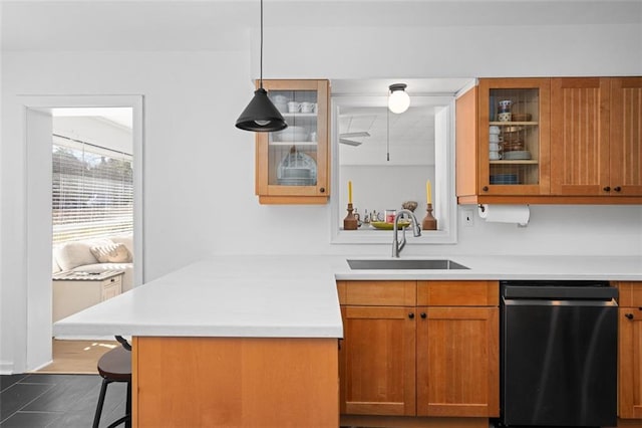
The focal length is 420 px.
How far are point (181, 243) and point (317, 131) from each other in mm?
1255

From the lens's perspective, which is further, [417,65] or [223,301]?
[417,65]

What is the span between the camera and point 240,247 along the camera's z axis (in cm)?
293

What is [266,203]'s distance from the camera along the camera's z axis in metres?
2.65

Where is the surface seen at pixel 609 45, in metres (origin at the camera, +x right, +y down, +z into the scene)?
(1.74, -1.02, 2.53)

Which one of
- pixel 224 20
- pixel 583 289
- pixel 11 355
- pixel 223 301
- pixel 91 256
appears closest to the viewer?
pixel 223 301

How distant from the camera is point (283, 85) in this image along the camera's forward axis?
2.56m

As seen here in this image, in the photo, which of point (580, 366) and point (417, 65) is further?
point (417, 65)

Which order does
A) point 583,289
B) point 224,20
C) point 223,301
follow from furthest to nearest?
point 224,20 > point 583,289 > point 223,301

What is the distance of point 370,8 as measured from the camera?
236 centimetres

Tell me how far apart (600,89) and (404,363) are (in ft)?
6.42

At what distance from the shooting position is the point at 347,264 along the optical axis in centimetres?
249

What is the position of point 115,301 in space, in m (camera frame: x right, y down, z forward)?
(-0.72, 0.31, 1.47)

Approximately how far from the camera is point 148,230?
2.94 meters

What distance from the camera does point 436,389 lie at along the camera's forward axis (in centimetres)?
218

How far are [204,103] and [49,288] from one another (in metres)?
1.90

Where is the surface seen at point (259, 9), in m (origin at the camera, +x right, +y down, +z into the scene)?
(-0.35, -1.16, 2.37)

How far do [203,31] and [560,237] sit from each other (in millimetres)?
2712

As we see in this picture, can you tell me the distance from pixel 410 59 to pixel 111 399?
9.20ft

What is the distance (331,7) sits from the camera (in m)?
2.34

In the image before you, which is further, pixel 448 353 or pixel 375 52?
pixel 375 52

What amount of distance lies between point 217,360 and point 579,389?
6.16 feet

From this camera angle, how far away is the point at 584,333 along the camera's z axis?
6.85ft
